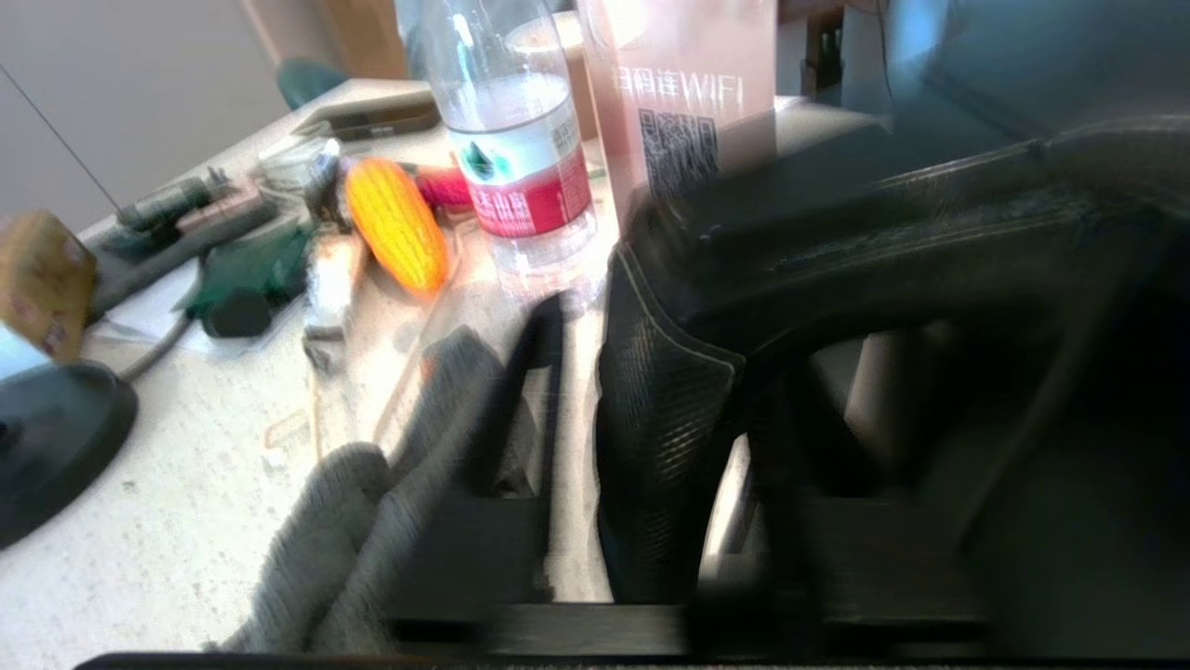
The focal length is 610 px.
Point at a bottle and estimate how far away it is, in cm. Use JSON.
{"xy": [497, 77], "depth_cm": 26.5}
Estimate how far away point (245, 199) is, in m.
0.52
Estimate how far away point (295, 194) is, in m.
0.51
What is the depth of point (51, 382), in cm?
36.6
